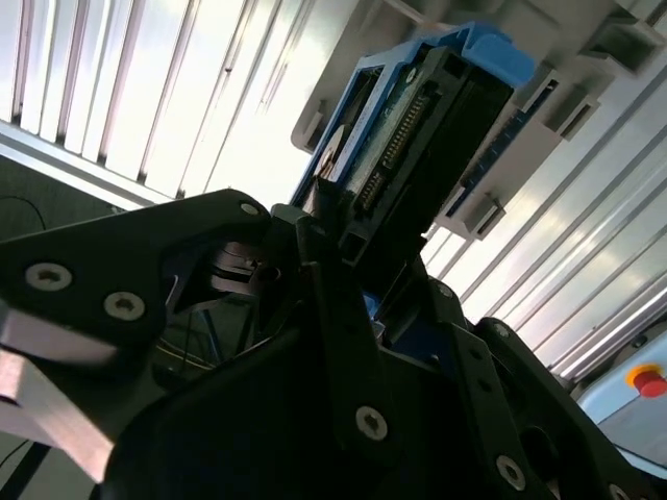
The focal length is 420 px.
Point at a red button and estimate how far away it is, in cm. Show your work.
Position in the image: (649, 382)
Edge pixels: (650, 371), (650, 397)
Span in pixels = 397 − 371 = 26 px
Actual span ≈ 2.8 cm
Depth = focal length × actual span / span in pixels = 420 × 2.8 / 26 = 45.2 cm
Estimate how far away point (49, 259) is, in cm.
6.9
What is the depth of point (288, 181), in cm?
40.1
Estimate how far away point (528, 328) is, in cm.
48.0
